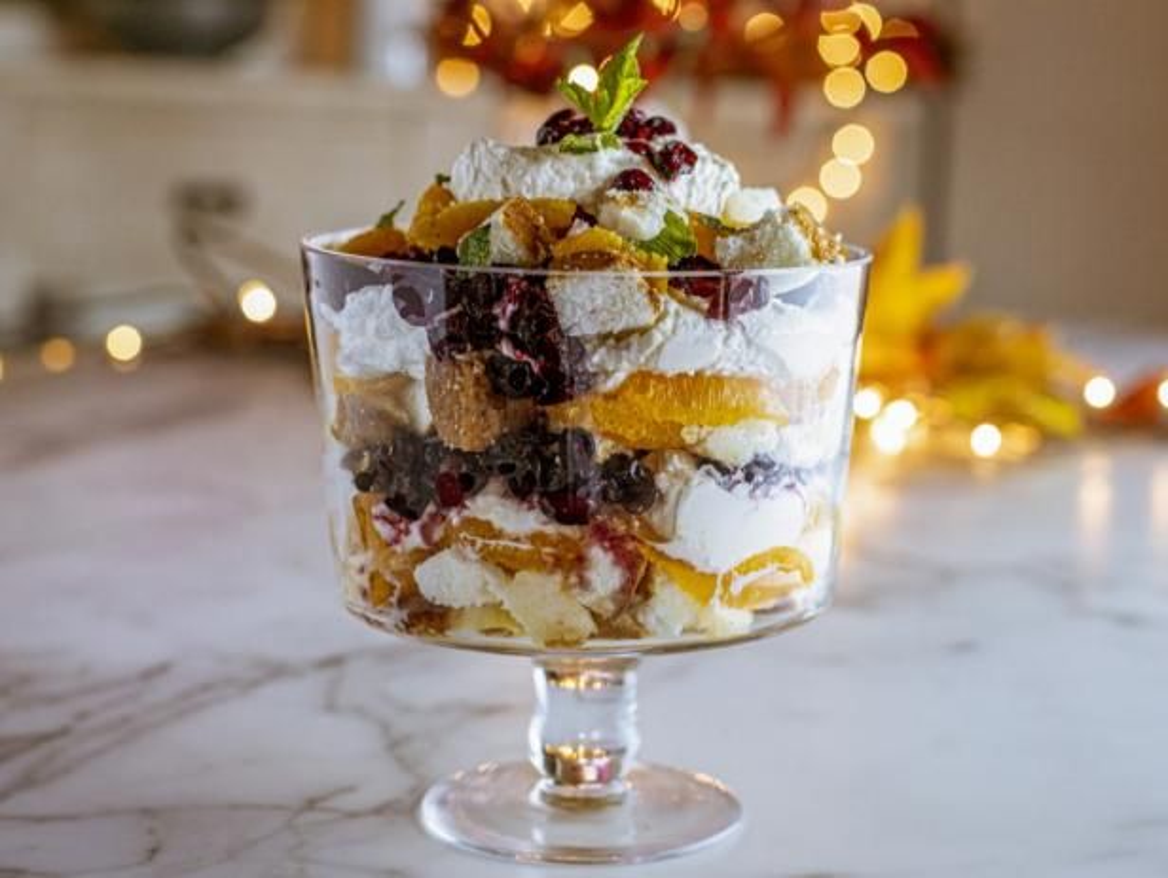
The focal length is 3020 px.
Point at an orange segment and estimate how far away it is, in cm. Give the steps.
Position in the image: (672, 408)
Endpoints: (554, 418), (778, 399)
Span in pixels = √((778 - 554)² + (418 - 399)²) = 225 px
Real span ≈ 7.4 cm
Depth = focal length · real span / span in pixels = 3020 · 7.4 / 225 = 99.3 cm
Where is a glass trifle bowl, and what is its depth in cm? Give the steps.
Position in the image: (588, 446)
Endpoints: (571, 861), (605, 65)
Span in pixels = √((605 - 571)² + (861 - 65)²) = 797 px
Real span ≈ 26.8 cm
Depth = focal length · real span / span in pixels = 3020 · 26.8 / 797 = 101.6 cm
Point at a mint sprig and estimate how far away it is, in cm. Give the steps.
Position in the image: (609, 90)
Endpoints: (586, 114), (643, 35)
Span in pixels = √((643 - 586)² + (114 - 35)²) = 97 px
Real span ≈ 3.5 cm
Depth = focal length · real span / span in pixels = 3020 · 3.5 / 97 = 109.0 cm
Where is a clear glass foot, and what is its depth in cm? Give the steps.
Position in the image: (581, 782)
Endpoints: (425, 797), (717, 782)
Span in pixels = √((717 - 425)² + (797 - 782)²) = 292 px
Real span ≈ 10.7 cm
Depth = focal length · real span / span in pixels = 3020 · 10.7 / 292 = 110.7 cm
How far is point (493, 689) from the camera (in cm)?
125.7
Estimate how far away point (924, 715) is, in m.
1.226
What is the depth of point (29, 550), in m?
1.468
